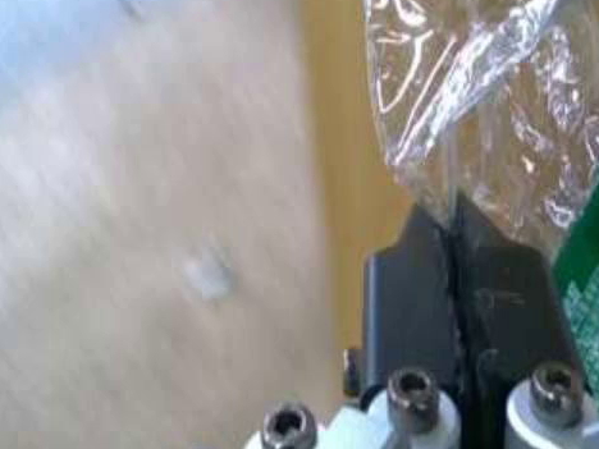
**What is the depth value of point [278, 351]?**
About 43.2 centimeters

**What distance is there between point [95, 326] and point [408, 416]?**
About 41.4 centimeters

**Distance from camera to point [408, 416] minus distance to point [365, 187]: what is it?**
About -23.9 centimeters

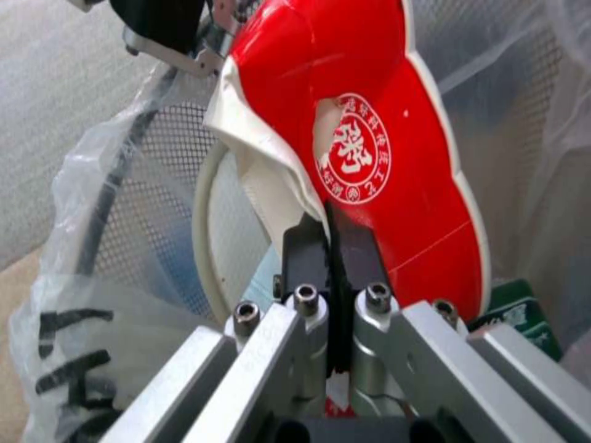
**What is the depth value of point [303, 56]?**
About 11.6 centimeters

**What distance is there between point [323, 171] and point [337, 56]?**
About 3.5 centimeters

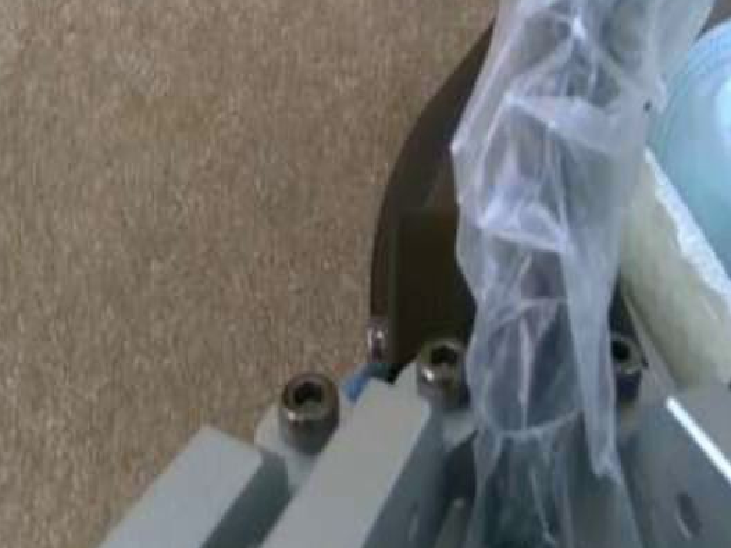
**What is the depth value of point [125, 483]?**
About 34.4 centimeters

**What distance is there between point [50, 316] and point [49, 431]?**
About 4.2 centimeters

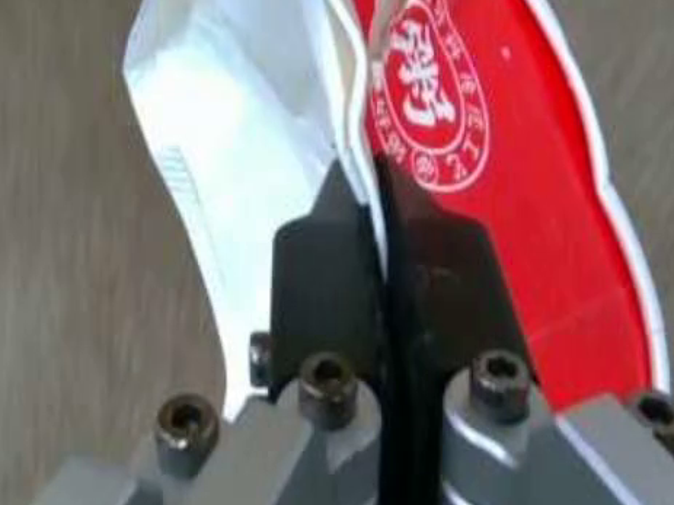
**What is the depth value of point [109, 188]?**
About 22.4 centimeters

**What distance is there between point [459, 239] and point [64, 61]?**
About 16.8 centimeters

